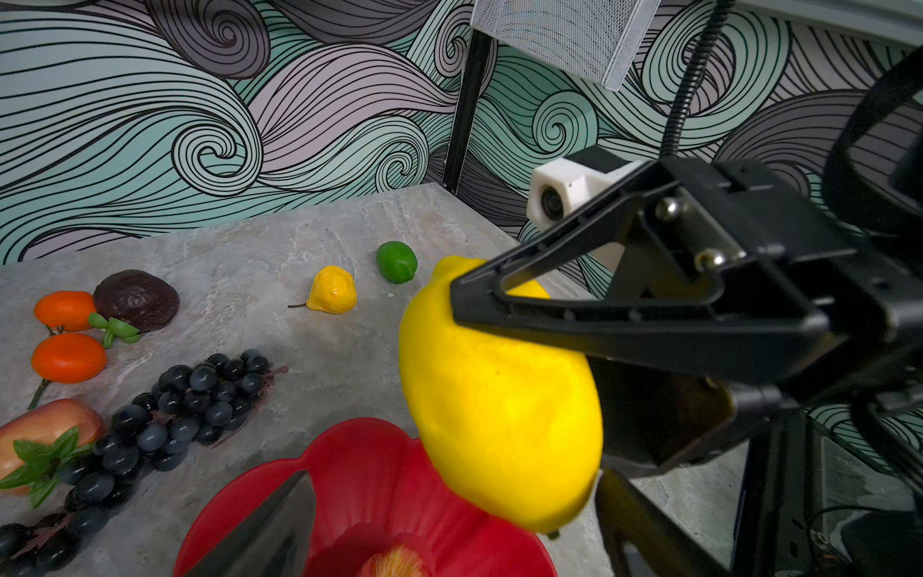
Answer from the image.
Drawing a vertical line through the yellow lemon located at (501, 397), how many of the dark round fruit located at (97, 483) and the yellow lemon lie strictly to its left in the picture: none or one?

one

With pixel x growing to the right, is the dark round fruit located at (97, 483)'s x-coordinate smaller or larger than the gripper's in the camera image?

smaller

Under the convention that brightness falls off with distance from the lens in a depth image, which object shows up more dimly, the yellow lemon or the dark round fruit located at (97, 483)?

the dark round fruit

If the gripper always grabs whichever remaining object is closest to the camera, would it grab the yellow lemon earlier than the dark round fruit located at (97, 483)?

yes

